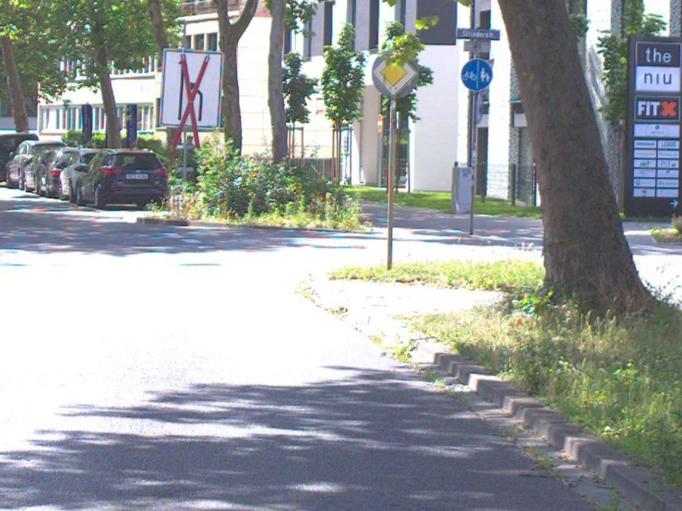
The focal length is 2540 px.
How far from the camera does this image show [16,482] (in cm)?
1207

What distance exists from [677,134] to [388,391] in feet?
123

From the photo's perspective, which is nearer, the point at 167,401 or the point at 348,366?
the point at 167,401

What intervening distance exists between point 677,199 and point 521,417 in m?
38.7

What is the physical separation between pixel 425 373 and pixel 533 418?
10.0ft

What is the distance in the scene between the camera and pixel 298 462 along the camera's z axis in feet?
42.2

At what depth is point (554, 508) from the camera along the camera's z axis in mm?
11264

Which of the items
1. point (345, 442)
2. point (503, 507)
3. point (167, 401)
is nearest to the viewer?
point (503, 507)

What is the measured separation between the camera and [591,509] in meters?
11.3

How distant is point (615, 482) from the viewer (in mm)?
12158

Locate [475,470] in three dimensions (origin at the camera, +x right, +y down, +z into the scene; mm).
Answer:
(665, 1057, 12626)

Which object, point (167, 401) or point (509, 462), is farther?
point (167, 401)

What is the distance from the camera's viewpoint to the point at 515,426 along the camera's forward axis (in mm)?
14675

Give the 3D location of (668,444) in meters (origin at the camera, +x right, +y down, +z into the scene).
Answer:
(1.64, 0.94, 12.89)

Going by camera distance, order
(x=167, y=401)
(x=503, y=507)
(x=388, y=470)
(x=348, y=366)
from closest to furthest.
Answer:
(x=503, y=507)
(x=388, y=470)
(x=167, y=401)
(x=348, y=366)

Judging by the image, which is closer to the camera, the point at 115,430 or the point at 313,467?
the point at 313,467

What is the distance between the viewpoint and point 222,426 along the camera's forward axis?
570 inches

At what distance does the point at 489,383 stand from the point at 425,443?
366 centimetres

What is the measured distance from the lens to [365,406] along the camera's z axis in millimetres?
15661

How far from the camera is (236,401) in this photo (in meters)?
16.1

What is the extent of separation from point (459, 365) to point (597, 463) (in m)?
5.73

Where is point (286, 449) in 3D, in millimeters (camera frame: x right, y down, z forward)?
(-292, 1025, 13526)

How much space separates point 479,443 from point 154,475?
2.16 metres
